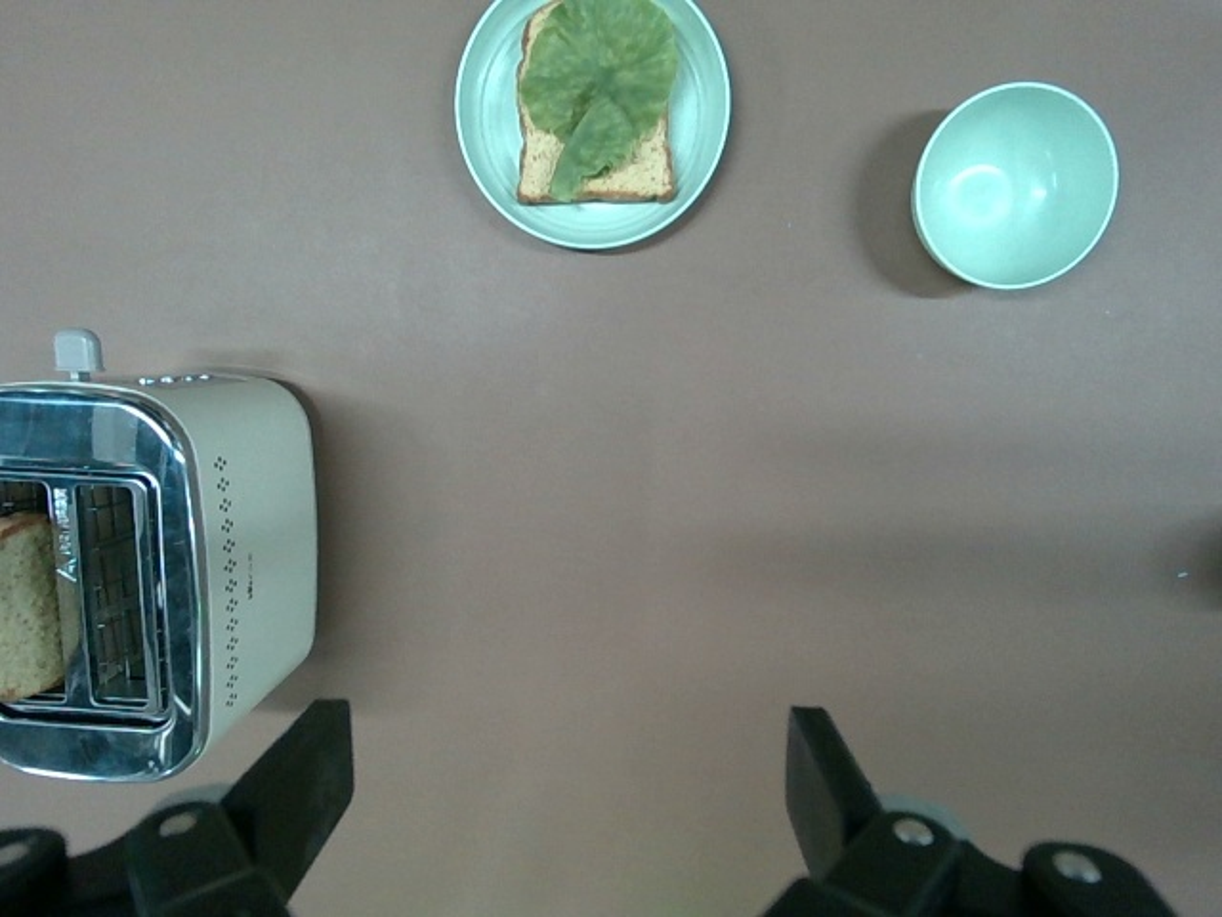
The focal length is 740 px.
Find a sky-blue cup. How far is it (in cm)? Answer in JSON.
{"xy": [1016, 182], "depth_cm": 53.7}
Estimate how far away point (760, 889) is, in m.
0.65
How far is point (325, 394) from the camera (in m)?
0.59
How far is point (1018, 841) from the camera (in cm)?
63.4
